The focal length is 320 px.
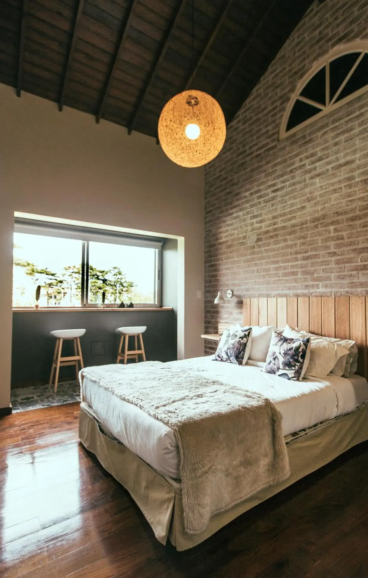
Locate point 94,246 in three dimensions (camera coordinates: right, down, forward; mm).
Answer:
(-1472, -697, 5330)

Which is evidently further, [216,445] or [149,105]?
[149,105]

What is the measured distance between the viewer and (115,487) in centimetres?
212

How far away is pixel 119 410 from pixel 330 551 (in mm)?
1349

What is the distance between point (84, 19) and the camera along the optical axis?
3.47 metres

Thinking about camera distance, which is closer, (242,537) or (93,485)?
(242,537)

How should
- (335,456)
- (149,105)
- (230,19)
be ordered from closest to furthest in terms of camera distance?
(335,456) < (230,19) < (149,105)

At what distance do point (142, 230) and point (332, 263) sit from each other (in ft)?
8.76

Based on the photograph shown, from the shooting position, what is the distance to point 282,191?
12.6 feet

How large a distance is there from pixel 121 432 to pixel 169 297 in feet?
12.4

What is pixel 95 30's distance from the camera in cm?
359

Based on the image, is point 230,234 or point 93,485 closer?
point 93,485

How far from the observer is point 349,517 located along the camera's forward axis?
70.4 inches

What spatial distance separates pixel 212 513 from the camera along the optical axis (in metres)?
1.62

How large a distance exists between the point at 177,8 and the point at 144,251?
340 centimetres

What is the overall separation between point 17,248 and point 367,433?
4.93 meters

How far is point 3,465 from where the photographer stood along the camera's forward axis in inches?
95.8

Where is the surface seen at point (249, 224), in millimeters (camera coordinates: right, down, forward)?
(901, -879, 4349)

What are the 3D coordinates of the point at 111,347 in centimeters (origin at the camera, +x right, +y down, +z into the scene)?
(-118, 96, 527)

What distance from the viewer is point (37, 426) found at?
3.19 metres

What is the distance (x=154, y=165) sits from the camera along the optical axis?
485cm

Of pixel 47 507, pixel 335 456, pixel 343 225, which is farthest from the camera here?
pixel 343 225

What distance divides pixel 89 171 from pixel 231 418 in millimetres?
3726
